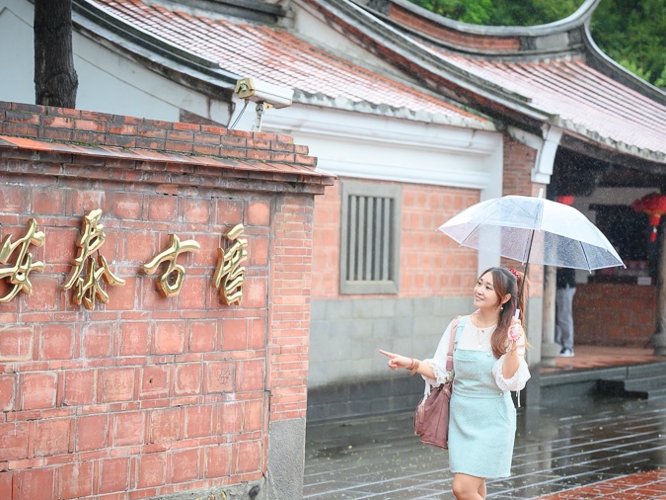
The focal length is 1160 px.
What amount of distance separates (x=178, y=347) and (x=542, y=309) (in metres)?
8.07

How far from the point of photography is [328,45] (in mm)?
13429

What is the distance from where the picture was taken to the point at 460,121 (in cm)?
1213

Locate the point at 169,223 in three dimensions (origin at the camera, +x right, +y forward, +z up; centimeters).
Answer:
(-82, 579, 13)

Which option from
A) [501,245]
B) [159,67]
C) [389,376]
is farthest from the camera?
[389,376]

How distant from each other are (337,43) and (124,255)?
26.9 ft

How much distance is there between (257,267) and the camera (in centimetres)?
626

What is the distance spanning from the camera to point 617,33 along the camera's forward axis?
31280 mm

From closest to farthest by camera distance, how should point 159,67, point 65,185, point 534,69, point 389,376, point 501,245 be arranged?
1. point 65,185
2. point 501,245
3. point 159,67
4. point 389,376
5. point 534,69

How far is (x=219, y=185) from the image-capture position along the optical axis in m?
5.98

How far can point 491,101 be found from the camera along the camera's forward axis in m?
12.5

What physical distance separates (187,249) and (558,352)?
9907 mm

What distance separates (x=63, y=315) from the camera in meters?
5.32

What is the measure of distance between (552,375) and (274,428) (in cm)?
797

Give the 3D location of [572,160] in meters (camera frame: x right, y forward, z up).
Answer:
(2.98, 14.56, 1.11)

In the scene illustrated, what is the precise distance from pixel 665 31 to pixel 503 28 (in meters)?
16.3

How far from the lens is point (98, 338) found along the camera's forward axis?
5.48 meters

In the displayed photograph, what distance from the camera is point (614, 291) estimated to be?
1803 cm

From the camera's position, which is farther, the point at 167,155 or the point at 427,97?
the point at 427,97

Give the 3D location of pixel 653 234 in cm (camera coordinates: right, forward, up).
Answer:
(453, 1654, 22)

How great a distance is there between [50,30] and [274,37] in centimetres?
618

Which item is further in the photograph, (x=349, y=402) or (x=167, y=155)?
(x=349, y=402)

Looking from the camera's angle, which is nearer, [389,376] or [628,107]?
[389,376]
